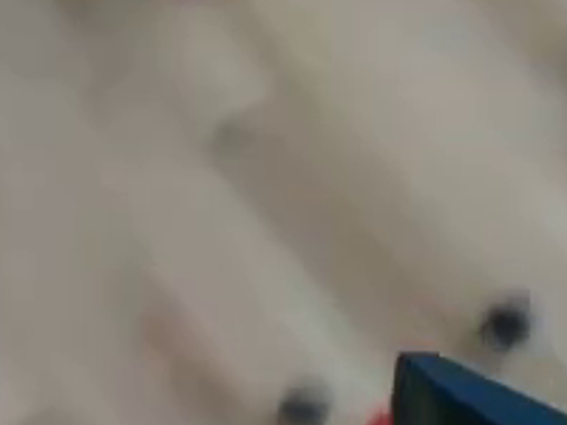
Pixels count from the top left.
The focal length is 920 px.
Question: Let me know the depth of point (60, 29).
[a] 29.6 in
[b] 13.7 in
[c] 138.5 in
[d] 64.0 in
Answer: [b] 13.7 in

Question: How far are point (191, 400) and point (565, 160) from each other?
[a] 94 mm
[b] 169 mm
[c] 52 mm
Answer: [b] 169 mm

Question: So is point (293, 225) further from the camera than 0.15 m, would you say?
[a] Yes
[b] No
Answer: [a] Yes

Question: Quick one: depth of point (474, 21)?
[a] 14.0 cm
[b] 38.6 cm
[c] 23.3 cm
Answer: [b] 38.6 cm

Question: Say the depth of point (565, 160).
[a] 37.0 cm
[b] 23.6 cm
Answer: [a] 37.0 cm

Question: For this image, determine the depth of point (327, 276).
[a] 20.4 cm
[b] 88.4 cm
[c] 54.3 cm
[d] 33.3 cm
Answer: [d] 33.3 cm

